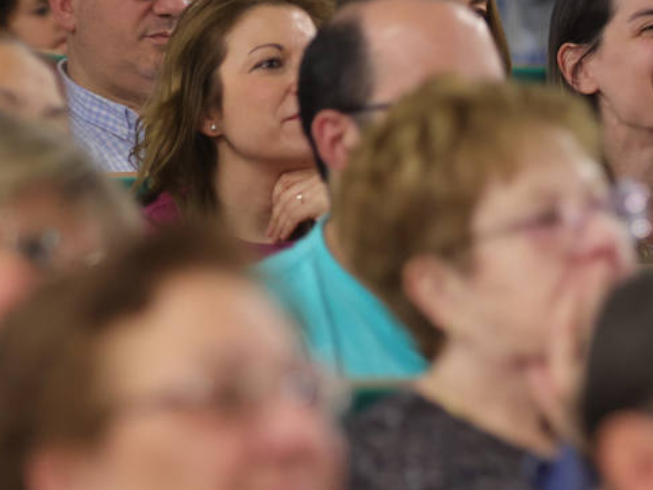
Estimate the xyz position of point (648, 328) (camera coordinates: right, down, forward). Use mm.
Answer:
(207, 53, 3068)

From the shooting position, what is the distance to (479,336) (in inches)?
164

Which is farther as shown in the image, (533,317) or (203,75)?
(203,75)

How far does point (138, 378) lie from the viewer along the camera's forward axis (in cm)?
271

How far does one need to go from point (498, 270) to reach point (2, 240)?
0.73 m

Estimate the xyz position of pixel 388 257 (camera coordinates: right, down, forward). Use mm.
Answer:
(56, 12, 4329)

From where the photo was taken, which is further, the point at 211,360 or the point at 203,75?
the point at 203,75

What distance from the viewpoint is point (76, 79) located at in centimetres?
854

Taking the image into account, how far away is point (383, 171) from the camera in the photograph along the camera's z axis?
432 centimetres

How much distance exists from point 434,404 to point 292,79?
283 cm

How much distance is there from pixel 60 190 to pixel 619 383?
629 mm

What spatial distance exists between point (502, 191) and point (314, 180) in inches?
103

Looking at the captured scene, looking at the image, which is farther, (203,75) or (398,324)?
(203,75)

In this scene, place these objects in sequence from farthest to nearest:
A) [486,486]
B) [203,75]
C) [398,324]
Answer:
[203,75] > [398,324] > [486,486]

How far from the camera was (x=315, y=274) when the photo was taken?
520cm

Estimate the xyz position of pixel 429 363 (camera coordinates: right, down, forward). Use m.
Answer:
(0.10, 0.12, 4.77)

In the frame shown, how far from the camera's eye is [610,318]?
10.4 ft

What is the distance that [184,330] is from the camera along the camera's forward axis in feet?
8.93

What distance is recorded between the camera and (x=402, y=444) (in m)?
4.02

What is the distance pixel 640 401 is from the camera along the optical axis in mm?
3052

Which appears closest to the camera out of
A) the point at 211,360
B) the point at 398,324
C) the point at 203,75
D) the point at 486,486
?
the point at 211,360

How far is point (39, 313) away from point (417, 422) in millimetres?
1250
